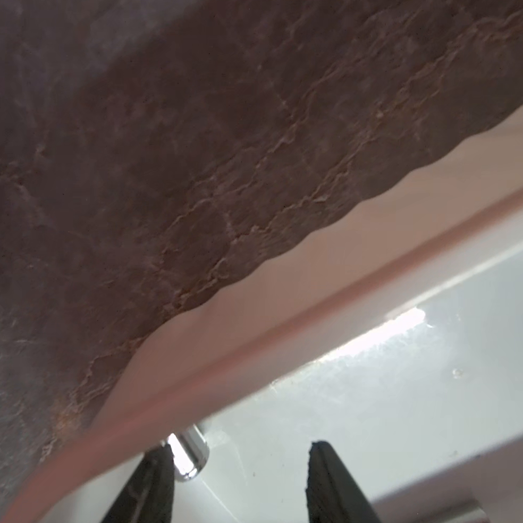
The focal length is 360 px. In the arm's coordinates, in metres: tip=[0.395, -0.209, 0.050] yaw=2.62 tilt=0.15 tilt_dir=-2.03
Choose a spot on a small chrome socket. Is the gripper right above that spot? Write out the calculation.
Small chrome socket: pixel (191, 452)
Spot straight below the gripper: (240, 375)
Gap right in the image ≈ -0.016 m
Gap up in the image ≈ -0.020 m
Image right, in the arm's axes = (cos(yaw), sin(yaw)) = (cos(2.62), sin(2.62)) = (-0.867, 0.498)
Image up, in the arm's axes = (-sin(yaw), cos(yaw)) = (-0.498, -0.867)
Move = gap right * image right + gap up * image up = -0.016 * (-0.867, 0.498) + (-0.020) * (-0.498, -0.867) = (0.024, 0.009) m
Goal = tip + move = (0.395, -0.209) + (0.024, 0.009) = (0.419, -0.200) m
Length of the move = sqrt(0.024^2 + 0.009^2) = 0.026 m
Lined up (within 0.02 m)? 0.026 >= 0.02, so no
